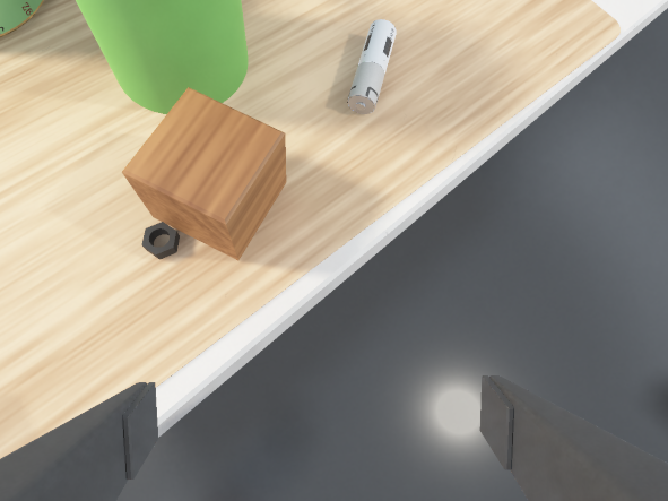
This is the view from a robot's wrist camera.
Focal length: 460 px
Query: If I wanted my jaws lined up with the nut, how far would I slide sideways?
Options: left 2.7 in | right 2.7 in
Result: left 2.7 in
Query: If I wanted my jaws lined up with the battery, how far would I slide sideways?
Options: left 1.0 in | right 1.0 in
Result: right 1.0 in
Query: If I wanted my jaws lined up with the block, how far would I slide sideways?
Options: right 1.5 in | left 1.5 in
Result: left 1.5 in
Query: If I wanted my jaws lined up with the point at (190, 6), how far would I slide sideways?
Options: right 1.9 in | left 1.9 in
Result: left 1.9 in
